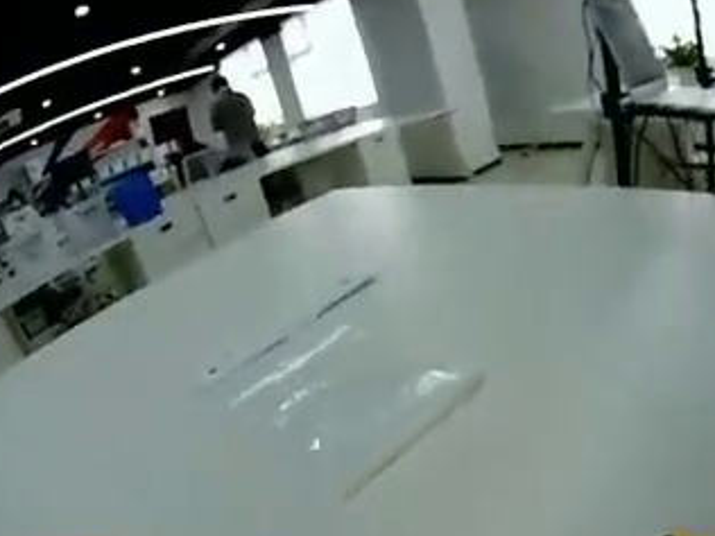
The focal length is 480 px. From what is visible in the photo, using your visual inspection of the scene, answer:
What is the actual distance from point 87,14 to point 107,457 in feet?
16.89

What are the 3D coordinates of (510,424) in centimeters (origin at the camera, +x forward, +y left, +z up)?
(33.8, -11.6, -11.7)

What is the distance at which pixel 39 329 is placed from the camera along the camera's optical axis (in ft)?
11.07

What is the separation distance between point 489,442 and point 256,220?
7.927ft

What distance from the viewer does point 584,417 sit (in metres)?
0.32

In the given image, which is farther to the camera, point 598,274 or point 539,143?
point 539,143

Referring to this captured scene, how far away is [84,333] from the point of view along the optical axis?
2.955 feet

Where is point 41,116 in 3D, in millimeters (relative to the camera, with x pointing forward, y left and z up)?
(4896, 3961, 2034)

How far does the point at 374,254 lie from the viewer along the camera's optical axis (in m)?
0.79

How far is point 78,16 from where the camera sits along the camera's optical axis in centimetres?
377.4

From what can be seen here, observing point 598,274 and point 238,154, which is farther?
point 238,154

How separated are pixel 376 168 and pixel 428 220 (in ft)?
8.06

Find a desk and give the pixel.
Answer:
(704, 100)

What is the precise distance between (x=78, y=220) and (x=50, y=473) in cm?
210.6

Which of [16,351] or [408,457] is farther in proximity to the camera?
[16,351]

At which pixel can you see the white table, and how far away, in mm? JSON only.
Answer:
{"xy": [591, 462], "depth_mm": 276}

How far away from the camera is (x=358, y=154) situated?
318.0 centimetres

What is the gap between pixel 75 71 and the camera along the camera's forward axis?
4778 mm

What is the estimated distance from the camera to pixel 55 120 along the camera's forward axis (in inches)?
195.02

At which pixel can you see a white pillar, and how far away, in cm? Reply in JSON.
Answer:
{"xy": [421, 44], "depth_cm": 414.3}

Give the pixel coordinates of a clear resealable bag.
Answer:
[342, 390]
